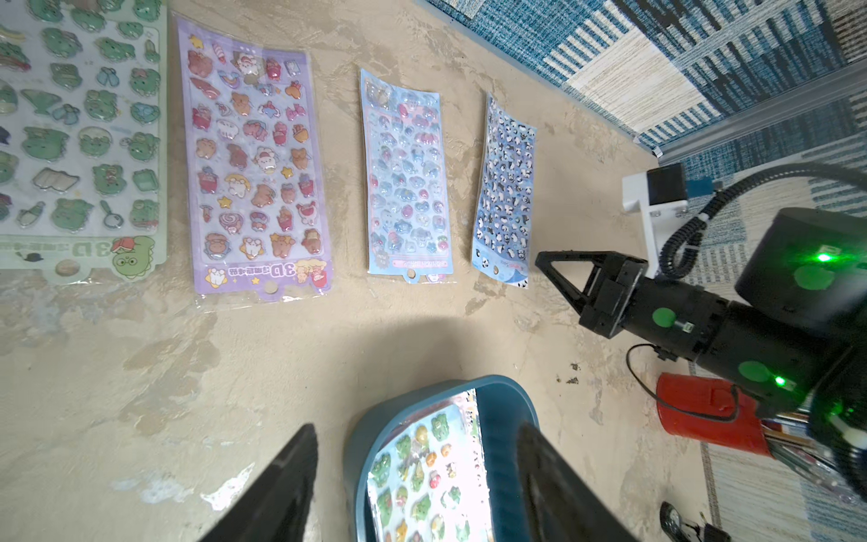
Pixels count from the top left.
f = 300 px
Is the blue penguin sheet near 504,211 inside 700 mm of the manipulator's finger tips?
Yes
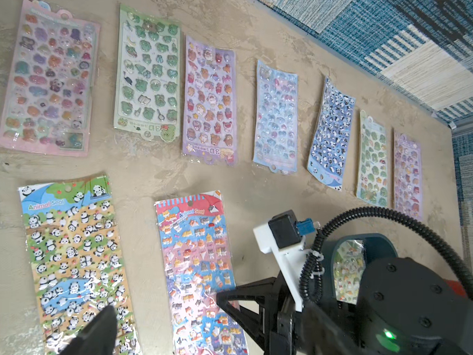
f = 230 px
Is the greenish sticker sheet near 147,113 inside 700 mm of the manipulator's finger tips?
Yes
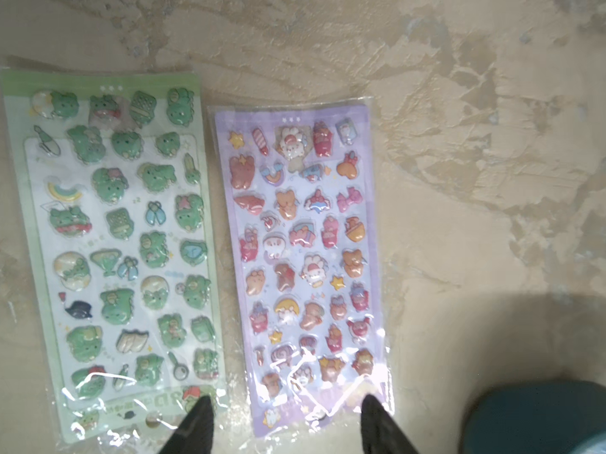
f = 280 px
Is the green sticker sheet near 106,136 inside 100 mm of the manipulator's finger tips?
No
